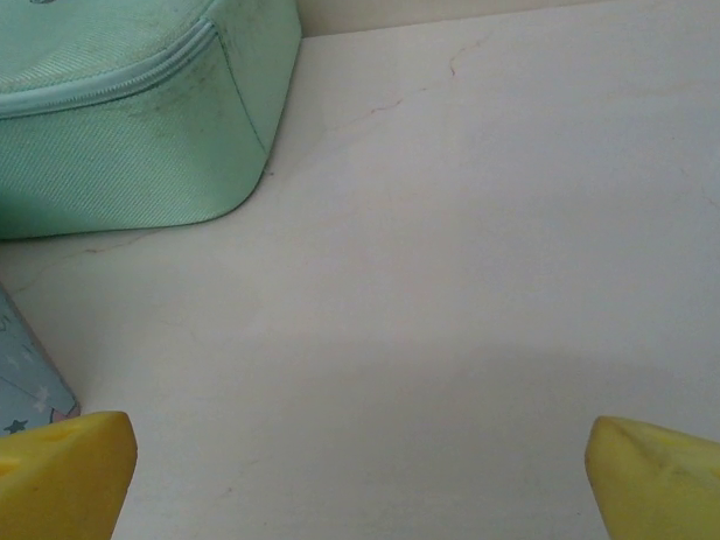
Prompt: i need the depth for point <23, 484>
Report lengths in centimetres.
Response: 6.5 cm

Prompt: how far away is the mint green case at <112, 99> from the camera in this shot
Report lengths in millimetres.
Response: 180 mm

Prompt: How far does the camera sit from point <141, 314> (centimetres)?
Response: 21.6 cm

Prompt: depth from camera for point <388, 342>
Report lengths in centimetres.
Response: 18.7 cm

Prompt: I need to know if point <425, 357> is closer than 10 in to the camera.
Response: yes

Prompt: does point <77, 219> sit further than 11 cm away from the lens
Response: yes

